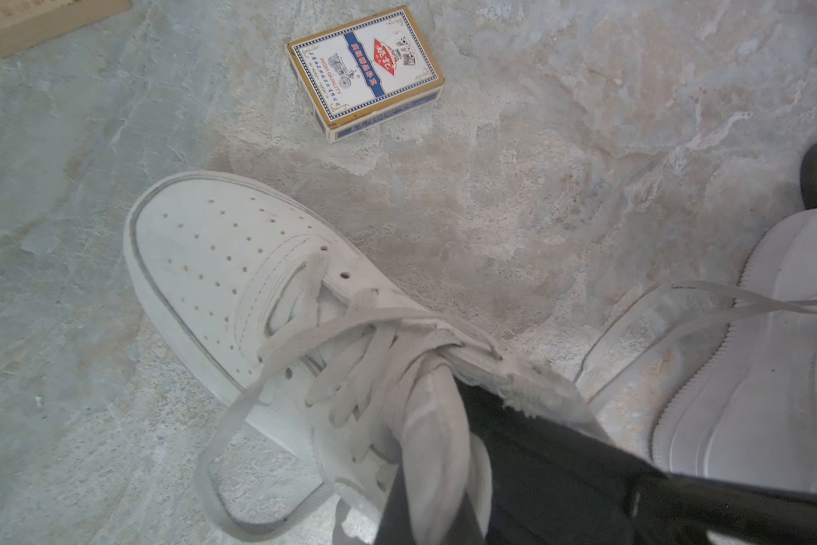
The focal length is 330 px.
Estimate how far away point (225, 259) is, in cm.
14.6
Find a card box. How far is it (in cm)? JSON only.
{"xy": [366, 73], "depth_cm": 21.5}
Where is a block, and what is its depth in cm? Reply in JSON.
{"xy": [40, 4], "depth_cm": 18.5}
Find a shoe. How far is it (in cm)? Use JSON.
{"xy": [210, 242], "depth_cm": 15.0}
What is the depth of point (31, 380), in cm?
16.7
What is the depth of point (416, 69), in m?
0.224
